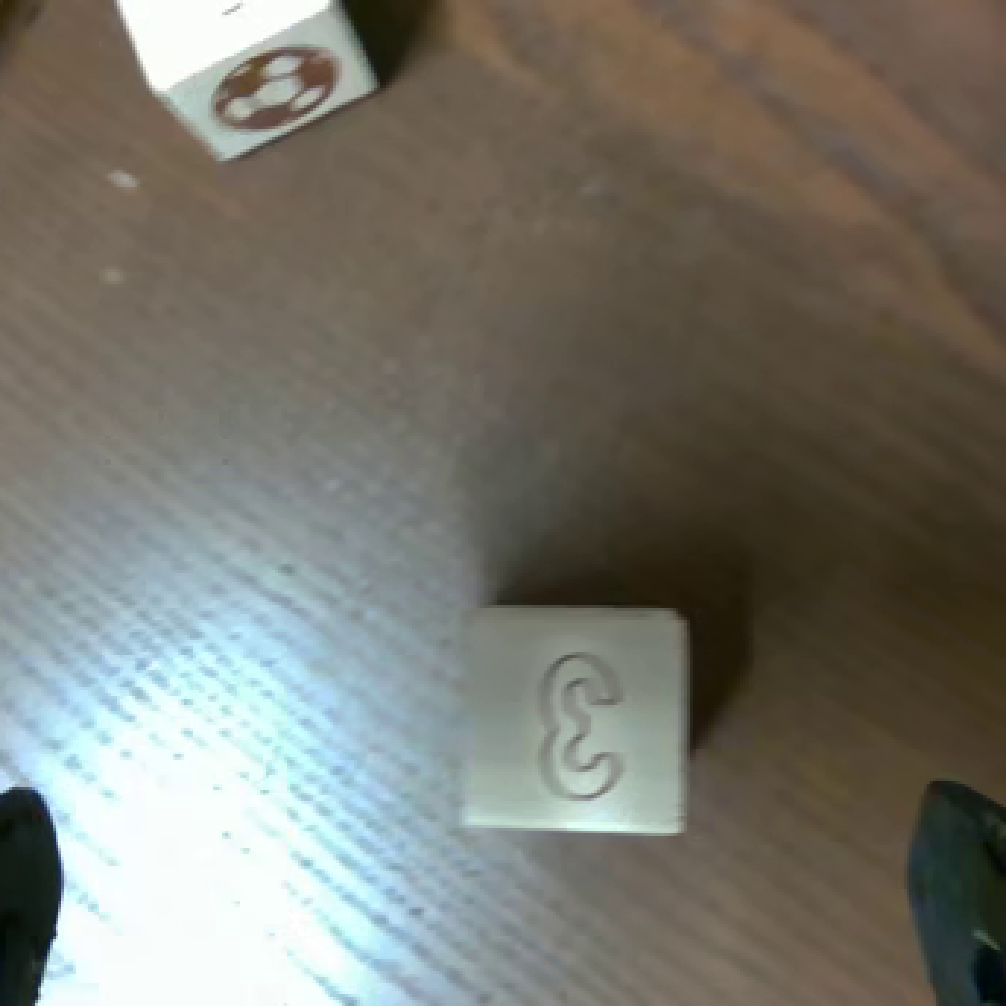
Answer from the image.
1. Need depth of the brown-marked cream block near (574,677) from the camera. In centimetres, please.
13 centimetres
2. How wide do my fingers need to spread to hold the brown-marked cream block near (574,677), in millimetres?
30 millimetres
